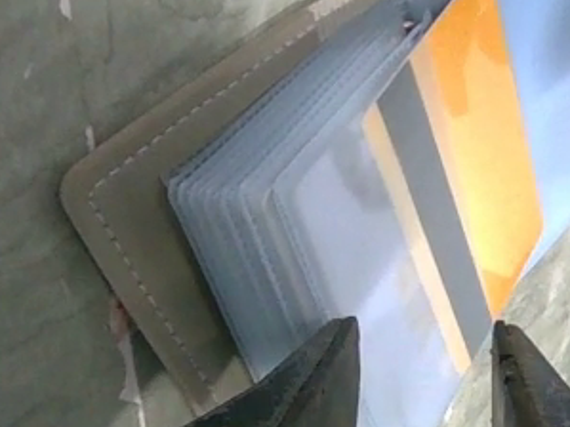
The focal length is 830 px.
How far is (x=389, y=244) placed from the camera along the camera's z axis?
166 millimetres

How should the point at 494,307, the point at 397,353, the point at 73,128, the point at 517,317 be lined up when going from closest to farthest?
the point at 73,128 → the point at 397,353 → the point at 494,307 → the point at 517,317

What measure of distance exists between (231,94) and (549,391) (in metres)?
0.078

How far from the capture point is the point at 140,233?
145 millimetres

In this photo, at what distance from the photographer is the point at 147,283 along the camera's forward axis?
0.148 m

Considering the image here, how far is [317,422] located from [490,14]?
0.113 metres

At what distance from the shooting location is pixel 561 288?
0.278 m

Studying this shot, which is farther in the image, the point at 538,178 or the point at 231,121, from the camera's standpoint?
the point at 538,178

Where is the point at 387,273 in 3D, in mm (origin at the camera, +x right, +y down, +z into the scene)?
(21, 12, 167)

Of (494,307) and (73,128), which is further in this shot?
(494,307)

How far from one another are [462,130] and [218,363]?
0.072 m

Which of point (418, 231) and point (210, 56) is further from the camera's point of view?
point (418, 231)

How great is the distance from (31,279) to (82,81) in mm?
31

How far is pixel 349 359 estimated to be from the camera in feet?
0.434

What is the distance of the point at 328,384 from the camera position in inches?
4.44

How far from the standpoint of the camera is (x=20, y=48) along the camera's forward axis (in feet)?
0.407

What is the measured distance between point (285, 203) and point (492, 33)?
0.075 meters

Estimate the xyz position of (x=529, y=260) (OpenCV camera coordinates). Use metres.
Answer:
(0.069, 0.013, 0.224)

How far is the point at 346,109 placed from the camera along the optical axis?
0.150 m

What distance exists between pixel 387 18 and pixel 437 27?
1.0cm

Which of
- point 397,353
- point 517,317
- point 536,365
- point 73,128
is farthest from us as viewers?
point 517,317

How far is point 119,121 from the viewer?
0.138 m

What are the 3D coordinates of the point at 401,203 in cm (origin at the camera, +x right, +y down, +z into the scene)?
(2.4, -0.2, 16.6)
